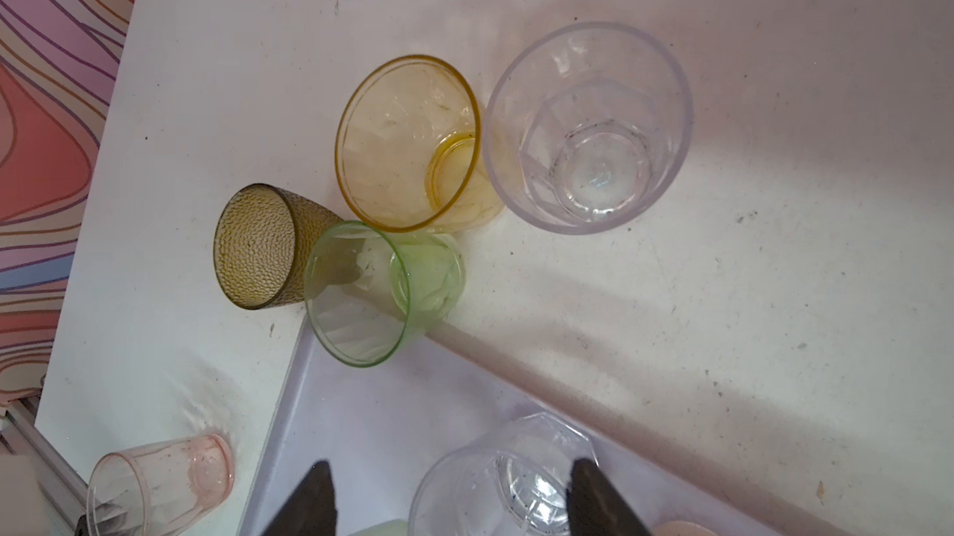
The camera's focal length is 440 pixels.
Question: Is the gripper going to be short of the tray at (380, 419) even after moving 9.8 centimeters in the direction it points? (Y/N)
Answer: Y

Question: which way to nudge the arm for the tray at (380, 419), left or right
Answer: The tray at (380, 419)? left.

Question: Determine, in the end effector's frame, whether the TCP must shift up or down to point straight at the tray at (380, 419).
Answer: The gripper should go down.

